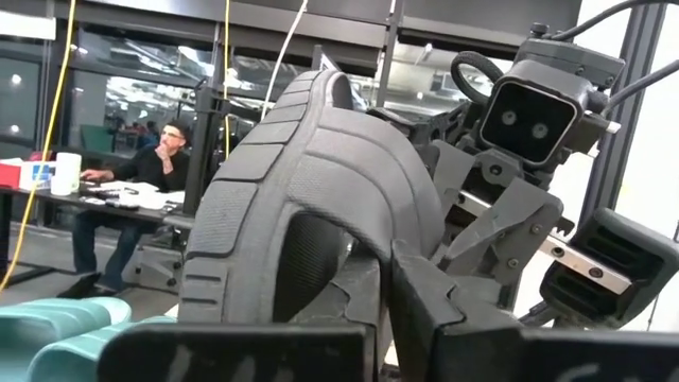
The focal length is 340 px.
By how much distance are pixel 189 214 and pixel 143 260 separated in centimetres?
186.3

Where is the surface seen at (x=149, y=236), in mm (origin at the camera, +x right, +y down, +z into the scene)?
(-1404, 301, 2474)

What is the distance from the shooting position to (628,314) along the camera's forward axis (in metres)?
0.19

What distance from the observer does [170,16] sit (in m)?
3.30

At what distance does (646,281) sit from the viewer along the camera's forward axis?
0.608 ft

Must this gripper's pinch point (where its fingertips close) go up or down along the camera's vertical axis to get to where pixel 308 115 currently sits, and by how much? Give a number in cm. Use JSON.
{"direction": "up", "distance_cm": 4.5}

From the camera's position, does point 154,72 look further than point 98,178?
Yes

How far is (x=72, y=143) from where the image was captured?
10.955 ft

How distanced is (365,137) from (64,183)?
7.731ft

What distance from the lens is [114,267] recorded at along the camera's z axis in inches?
93.49

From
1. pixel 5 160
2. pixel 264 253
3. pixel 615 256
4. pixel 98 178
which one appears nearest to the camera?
pixel 264 253

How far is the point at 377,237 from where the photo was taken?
0.306 feet

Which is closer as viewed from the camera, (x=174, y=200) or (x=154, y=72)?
(x=174, y=200)

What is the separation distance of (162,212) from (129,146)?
200.1 centimetres

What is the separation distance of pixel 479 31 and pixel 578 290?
3299 millimetres

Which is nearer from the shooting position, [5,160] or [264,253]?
[264,253]

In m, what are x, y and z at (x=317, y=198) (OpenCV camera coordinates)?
(-0.007, 0.001, 0.093)

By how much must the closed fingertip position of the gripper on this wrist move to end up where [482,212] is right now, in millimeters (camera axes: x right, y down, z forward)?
(66, -9, 76)

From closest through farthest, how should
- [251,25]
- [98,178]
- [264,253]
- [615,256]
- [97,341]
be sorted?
[264,253]
[615,256]
[97,341]
[98,178]
[251,25]

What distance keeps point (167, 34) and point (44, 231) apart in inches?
87.68

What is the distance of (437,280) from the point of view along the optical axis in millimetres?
75

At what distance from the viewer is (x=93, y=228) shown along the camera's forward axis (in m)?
2.40

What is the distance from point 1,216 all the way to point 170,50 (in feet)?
6.76

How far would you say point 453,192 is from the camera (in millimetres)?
197

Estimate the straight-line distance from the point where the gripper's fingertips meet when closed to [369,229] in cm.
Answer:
1.9

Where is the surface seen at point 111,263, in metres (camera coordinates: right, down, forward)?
(-1.609, 0.482, 2.372)

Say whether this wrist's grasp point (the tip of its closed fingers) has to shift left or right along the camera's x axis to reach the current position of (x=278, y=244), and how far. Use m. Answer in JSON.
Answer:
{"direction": "left", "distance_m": 0.026}
